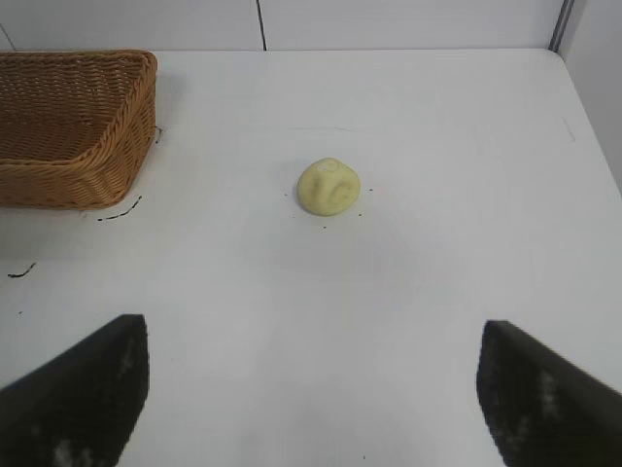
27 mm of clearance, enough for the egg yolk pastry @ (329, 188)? No
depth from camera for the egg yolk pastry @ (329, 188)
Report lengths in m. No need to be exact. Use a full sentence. In this image, the depth of the egg yolk pastry @ (329, 188) is roughly 0.47 m.
